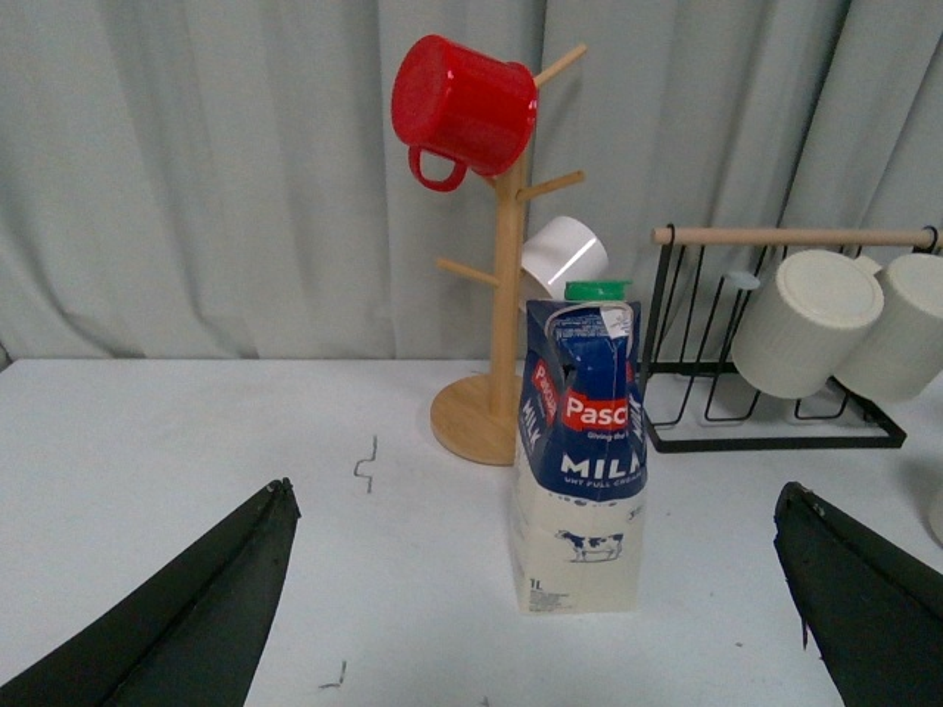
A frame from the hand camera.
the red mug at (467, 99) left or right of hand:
Left
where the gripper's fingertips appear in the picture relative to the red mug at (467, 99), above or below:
Below
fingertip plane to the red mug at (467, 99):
29.5 centimeters
